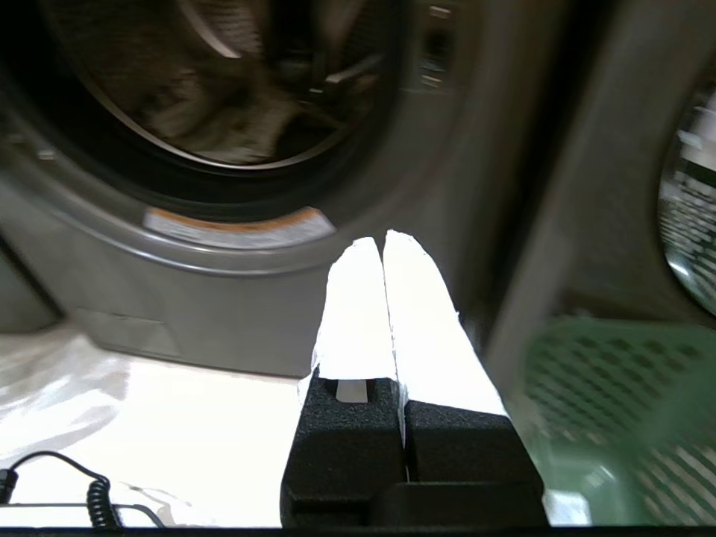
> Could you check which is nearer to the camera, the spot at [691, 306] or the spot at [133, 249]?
spot at [691, 306]
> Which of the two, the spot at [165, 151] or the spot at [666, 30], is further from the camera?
spot at [165, 151]
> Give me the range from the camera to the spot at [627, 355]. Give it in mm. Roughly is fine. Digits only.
594
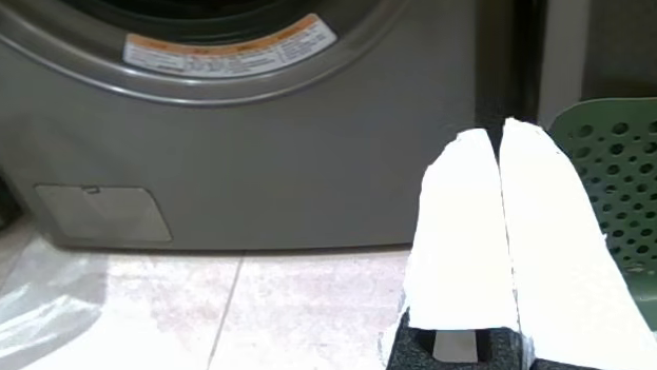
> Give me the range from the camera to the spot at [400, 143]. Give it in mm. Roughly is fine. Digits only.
833
